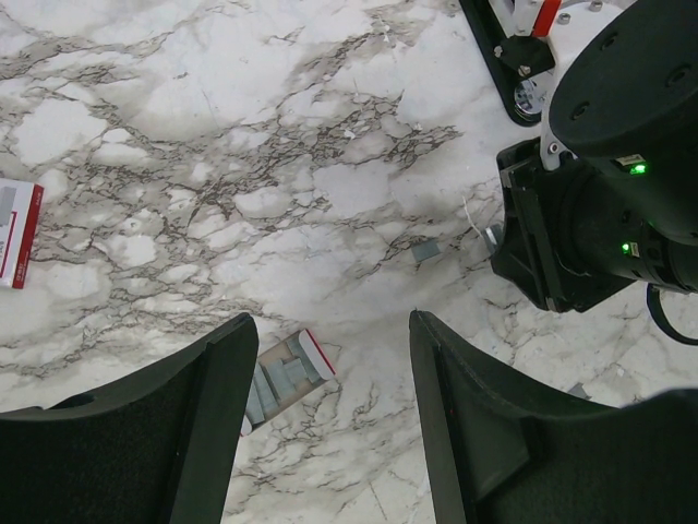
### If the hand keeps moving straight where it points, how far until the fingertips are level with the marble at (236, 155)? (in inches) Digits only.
7.0

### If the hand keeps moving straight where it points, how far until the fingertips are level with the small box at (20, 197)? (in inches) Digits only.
5.0

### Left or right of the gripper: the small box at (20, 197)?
left

